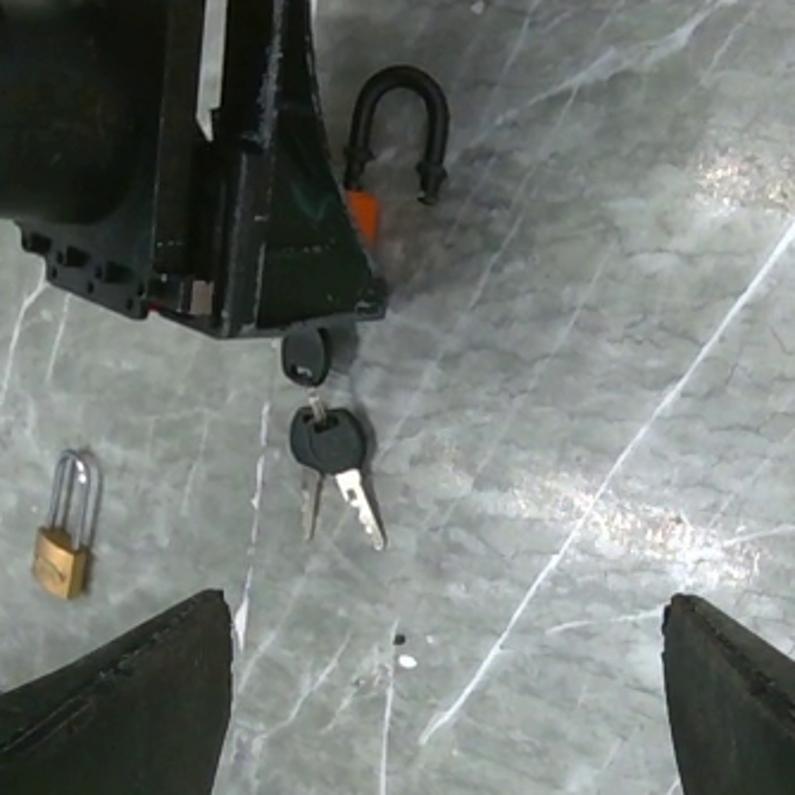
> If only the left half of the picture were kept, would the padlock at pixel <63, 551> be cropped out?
No.
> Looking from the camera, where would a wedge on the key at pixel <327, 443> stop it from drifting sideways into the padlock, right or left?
Left.
